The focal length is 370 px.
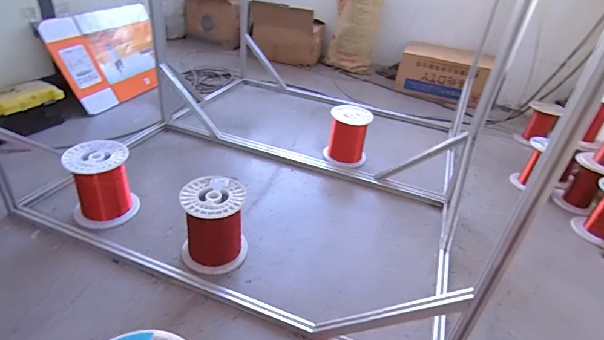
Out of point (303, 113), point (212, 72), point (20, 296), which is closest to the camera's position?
point (20, 296)

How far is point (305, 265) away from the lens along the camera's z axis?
1.240 metres

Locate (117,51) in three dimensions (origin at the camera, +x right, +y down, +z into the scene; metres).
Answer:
(-1.031, -0.665, 2.082)

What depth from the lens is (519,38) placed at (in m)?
2.187

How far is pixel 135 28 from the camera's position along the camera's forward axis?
7.336 ft

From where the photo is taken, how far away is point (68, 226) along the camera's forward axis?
1.233 meters

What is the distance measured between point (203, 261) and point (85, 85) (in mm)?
1259

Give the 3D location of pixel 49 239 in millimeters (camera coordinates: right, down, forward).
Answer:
(-797, 219, 1177)

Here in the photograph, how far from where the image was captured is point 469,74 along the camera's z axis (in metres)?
1.987

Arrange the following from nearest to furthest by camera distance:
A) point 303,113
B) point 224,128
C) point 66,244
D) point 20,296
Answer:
point 20,296 → point 66,244 → point 224,128 → point 303,113

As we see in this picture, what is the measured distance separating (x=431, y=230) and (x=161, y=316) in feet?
3.194

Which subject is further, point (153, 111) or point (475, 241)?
point (153, 111)

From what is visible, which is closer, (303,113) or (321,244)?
(321,244)

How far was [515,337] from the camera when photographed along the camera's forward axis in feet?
4.025

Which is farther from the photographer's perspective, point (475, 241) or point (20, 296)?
point (475, 241)

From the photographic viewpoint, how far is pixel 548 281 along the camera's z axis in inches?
51.87

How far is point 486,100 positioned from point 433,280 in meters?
0.659

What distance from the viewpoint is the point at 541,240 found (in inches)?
56.42

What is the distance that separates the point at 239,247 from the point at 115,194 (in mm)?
458

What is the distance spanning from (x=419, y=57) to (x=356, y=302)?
1.912 metres

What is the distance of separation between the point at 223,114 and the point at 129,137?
0.540m

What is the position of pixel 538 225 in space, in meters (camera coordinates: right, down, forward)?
(0.927, 0.217, 1.460)

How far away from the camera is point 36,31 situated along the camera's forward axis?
5.649 feet
